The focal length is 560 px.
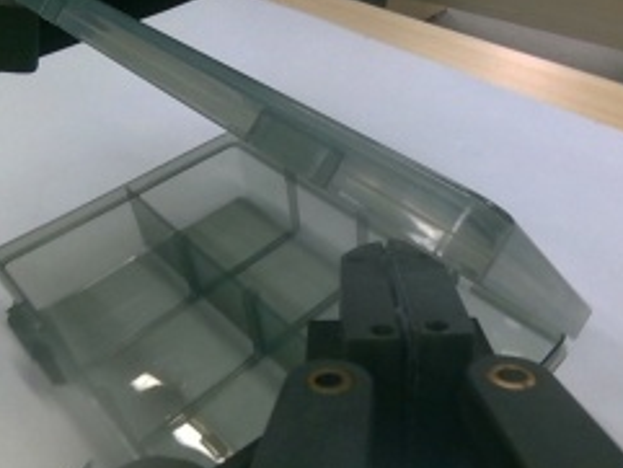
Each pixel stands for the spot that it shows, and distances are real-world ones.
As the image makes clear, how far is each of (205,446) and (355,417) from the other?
16.6 cm

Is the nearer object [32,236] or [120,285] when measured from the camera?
[32,236]

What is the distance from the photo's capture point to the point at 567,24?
1417 millimetres

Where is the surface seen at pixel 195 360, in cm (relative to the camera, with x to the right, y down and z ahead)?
(-4.9, 5.4, 24.1)

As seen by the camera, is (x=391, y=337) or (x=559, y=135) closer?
(x=391, y=337)

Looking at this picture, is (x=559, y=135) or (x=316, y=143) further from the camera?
(x=559, y=135)

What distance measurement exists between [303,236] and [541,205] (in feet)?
0.43

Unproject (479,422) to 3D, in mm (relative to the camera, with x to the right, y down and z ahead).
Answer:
(19, 22, 63)

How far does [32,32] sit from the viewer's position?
0.650 feet

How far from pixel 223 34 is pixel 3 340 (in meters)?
0.33

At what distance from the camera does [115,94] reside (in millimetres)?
427

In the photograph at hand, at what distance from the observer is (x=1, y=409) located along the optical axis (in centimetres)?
23.1

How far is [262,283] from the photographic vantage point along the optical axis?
272mm

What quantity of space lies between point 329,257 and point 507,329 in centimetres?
9.8

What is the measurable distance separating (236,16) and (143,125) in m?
0.18

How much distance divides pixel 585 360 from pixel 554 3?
1.43 meters

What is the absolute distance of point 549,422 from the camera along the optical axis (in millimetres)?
58

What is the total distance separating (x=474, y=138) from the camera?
0.35 meters

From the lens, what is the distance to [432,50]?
499 mm

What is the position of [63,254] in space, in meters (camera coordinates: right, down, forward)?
(-0.113, 0.010, 0.262)

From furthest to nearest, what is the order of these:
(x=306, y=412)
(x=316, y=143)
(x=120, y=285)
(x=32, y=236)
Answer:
1. (x=120, y=285)
2. (x=32, y=236)
3. (x=316, y=143)
4. (x=306, y=412)

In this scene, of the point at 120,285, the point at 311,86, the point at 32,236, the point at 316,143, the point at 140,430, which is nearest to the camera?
the point at 316,143

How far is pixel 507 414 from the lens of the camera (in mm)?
60
